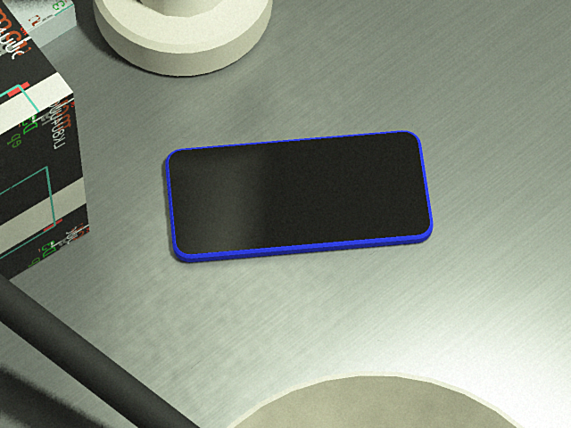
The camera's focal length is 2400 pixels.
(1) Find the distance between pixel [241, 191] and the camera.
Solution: The estimated depth of pixel [241, 191] from the camera is 1.49 m.
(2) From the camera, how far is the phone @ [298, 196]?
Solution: In camera coordinates, the phone @ [298, 196] has a depth of 1.49 m.
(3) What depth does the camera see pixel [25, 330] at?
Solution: Pixel [25, 330] sits 1.38 m from the camera.
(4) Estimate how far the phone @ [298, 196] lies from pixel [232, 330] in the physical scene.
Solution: The phone @ [298, 196] lies at a distance from pixel [232, 330] of about 0.10 m.
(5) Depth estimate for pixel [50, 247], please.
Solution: From where the picture was taken, pixel [50, 247] is about 1.47 m away.
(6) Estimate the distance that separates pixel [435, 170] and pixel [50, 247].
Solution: Pixel [435, 170] and pixel [50, 247] are 0.25 m apart.
